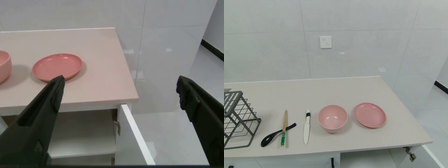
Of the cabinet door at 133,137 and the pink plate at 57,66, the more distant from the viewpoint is the pink plate.
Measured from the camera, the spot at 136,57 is 103 centimeters away.
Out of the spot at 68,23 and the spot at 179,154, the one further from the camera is the spot at 179,154.
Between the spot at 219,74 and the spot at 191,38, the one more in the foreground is the spot at 191,38.
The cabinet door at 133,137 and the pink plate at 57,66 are 36 centimeters apart.
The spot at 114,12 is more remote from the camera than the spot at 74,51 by 19 centimeters.
